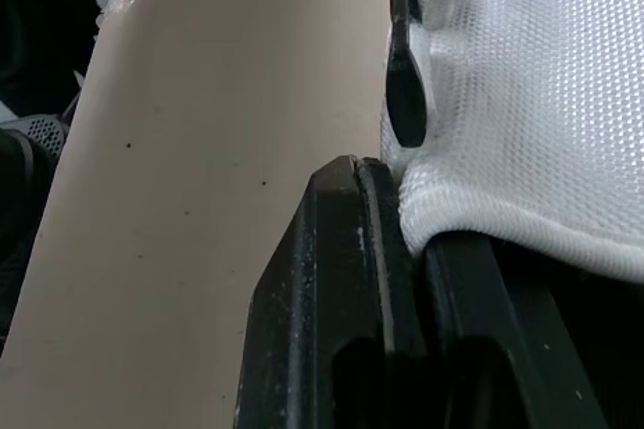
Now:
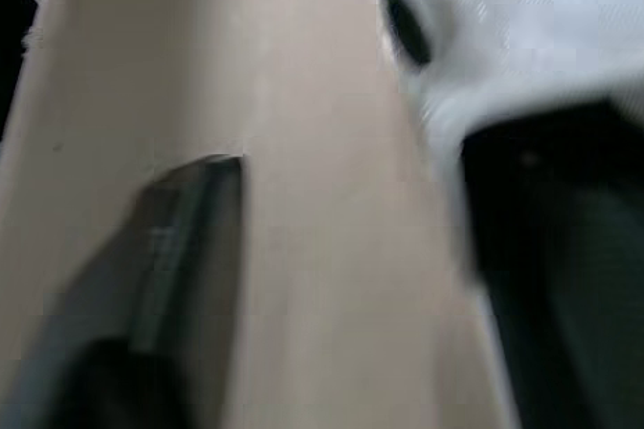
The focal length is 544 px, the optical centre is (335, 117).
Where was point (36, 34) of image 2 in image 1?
[109, 16]
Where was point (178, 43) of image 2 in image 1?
[271, 49]
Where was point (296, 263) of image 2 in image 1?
hidden
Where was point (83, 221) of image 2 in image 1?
[159, 244]
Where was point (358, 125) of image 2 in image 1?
hidden
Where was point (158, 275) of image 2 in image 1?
on the gripper
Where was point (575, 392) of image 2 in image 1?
on the gripper
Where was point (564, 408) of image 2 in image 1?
on the gripper
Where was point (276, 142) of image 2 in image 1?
hidden
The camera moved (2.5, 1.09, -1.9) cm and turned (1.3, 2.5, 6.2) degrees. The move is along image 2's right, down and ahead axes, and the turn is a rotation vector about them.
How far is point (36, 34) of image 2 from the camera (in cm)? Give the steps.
Same point in image 1: (109, 16)
Lens distortion: small
Without the rotation = (109, 16) rotated by (-1.3, -2.5, -6.2) degrees = (72, 53)
Shift in x = 72 - 36 = 36 px
Pixels from centre = 72 - 335 = -263 px
Depth = (focal length * move right - pixels from centre * move ahead) / shift = (544 * 2.5 - (-263) * (-1.9)) / 36 = (1360 - 499.7) / 36 = 860.3 / 36 = 23.9 cm
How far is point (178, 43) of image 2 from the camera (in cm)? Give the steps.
Same point in image 1: (271, 49)
Lens distortion: small
Without the rotation = (271, 49) rotated by (-1.3, -2.5, -6.2) degrees = (241, 70)
Shift in x = 241 - 178 = 63 px
Pixels from centre = 241 - 335 = -94 px
Depth = (focal length * move right - pixels from centre * move ahead) / shift = (544 * 2.5 - (-94) * (-1.9)) / 63 = (1360 - 178.6) / 63 = 1181.4 / 63 = 18.8 cm
